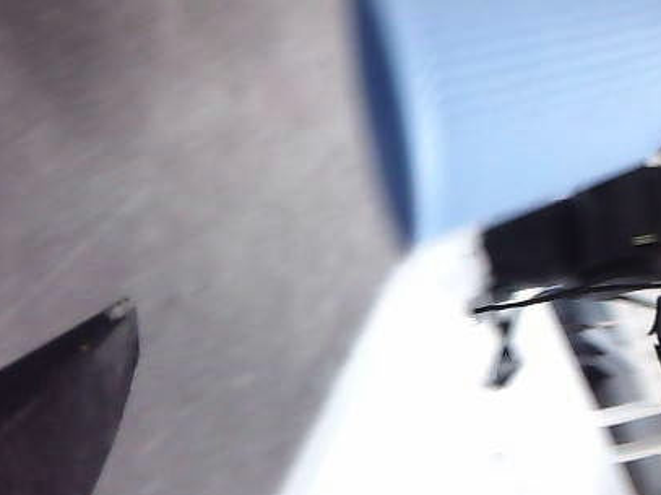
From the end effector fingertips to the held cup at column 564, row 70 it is 6 centimeters.
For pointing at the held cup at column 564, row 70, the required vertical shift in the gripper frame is up.
